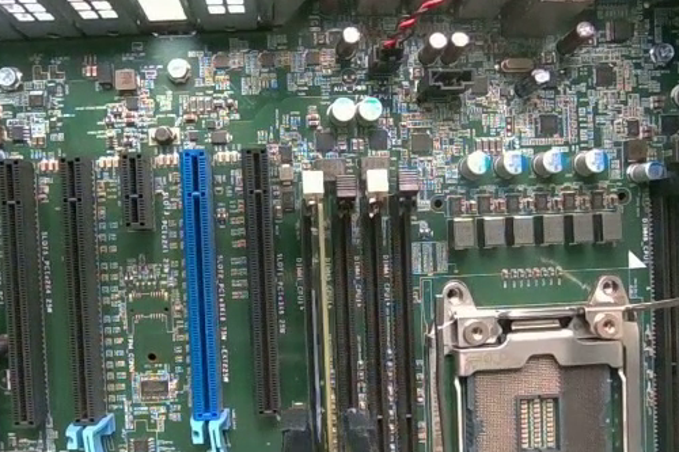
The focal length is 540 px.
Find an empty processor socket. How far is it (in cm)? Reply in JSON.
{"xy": [537, 410], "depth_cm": 18.9}
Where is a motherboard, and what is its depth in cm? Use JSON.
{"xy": [156, 302], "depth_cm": 18.7}
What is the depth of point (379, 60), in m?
0.17
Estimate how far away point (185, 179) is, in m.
0.18
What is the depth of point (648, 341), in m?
0.19
